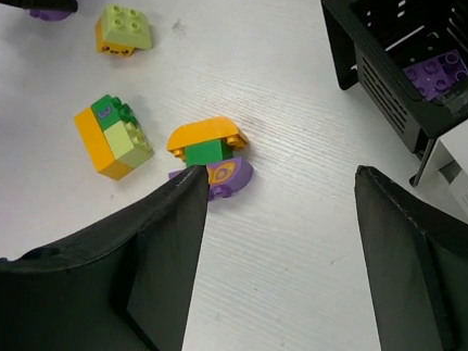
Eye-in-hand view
Suppose the picture is reflected across a vertical line. Would the green brick near (212, 151) then sit to the left or right of the plain purple rounded lego near (48, 15)?
Answer:
Left.
Leave the rightmost of the two items and take the other. Which one gets taken, the green brick near (212, 151) or the plain purple rounded lego near (48, 15)?
Answer:
The plain purple rounded lego.
